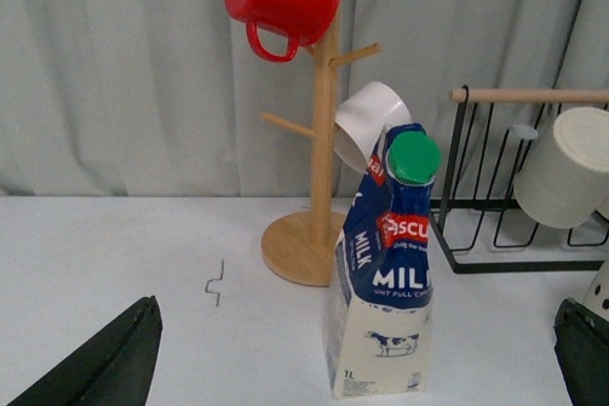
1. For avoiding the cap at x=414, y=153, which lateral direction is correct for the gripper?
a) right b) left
b
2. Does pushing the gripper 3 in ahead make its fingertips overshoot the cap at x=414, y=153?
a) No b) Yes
a
